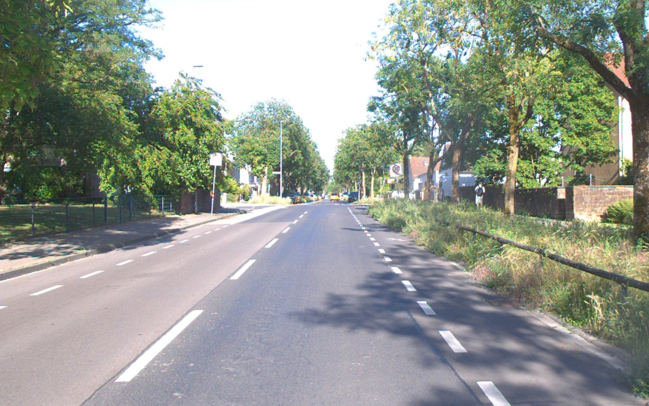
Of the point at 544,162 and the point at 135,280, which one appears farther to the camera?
the point at 544,162

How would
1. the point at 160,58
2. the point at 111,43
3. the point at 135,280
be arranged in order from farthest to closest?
the point at 160,58 > the point at 111,43 > the point at 135,280

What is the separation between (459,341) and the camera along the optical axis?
6598 millimetres

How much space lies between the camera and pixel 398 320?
7767mm

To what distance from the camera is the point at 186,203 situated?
131ft

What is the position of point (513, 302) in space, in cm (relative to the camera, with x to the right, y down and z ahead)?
(258, 130, 923)

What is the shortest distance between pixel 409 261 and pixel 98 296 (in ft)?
21.8

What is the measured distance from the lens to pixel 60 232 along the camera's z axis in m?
21.6

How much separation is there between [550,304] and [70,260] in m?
10.6

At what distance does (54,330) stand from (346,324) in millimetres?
3039

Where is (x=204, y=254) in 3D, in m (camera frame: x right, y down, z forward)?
(-2.68, 1.10, 15.33)

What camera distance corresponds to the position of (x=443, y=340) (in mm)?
6630

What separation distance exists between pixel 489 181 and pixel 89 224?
1224 inches

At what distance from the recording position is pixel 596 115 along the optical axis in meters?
40.0

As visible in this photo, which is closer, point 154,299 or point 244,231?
point 154,299

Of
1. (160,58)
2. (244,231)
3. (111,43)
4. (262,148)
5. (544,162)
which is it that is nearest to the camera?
(244,231)

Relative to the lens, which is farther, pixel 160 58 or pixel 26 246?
pixel 160 58

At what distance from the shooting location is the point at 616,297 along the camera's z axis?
7.22 meters

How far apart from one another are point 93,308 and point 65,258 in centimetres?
746

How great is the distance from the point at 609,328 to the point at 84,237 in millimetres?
16763

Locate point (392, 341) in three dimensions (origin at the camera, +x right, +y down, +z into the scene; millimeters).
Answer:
(666, 1297, 6695)

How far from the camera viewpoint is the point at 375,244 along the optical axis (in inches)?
722

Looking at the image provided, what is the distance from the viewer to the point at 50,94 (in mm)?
19687
